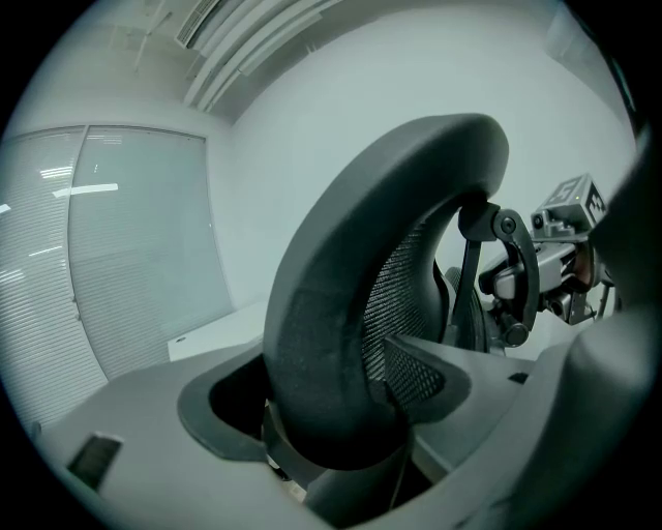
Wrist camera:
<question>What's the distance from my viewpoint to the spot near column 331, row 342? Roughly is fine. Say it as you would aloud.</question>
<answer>Two inches</answer>
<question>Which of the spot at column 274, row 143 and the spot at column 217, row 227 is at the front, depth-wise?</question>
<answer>The spot at column 274, row 143</answer>
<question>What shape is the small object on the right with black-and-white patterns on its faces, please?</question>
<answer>Box-shaped, like a cube</answer>
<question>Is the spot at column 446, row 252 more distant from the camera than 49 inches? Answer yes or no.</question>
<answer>No</answer>
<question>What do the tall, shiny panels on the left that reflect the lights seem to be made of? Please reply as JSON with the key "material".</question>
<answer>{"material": "glass"}</answer>
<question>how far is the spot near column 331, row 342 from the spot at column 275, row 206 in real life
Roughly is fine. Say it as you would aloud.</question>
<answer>Forty-four inches</answer>
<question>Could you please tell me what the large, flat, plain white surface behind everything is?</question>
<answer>A wall</answer>
